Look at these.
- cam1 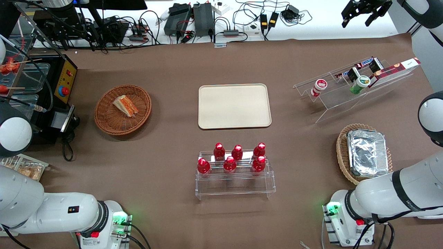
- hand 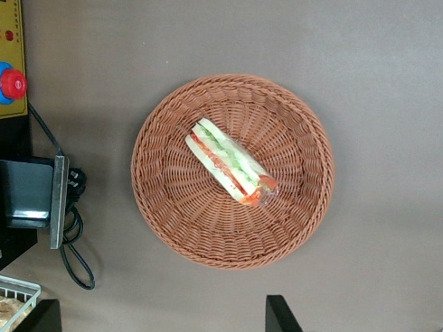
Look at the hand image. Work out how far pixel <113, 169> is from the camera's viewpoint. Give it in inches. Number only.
22.9
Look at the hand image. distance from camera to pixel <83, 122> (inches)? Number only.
22.3
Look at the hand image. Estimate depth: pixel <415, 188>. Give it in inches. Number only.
21.5
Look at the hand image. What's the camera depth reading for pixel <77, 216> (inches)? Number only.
23.7
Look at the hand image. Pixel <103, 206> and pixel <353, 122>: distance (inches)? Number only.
16.9
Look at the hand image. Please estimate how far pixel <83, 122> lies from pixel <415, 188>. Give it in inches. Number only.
21.0
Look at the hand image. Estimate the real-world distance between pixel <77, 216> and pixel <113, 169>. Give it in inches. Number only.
4.3
